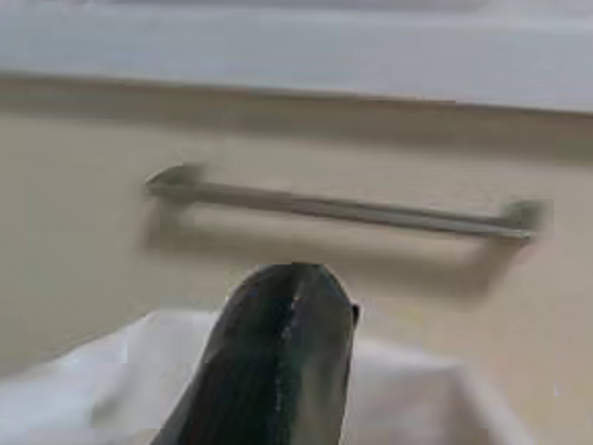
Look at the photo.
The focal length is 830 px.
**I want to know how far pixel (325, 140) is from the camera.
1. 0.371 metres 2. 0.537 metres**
1

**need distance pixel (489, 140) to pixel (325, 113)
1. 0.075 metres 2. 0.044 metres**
1

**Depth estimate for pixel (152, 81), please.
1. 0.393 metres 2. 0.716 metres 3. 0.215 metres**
1

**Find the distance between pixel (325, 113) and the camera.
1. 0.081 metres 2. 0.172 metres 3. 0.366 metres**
3

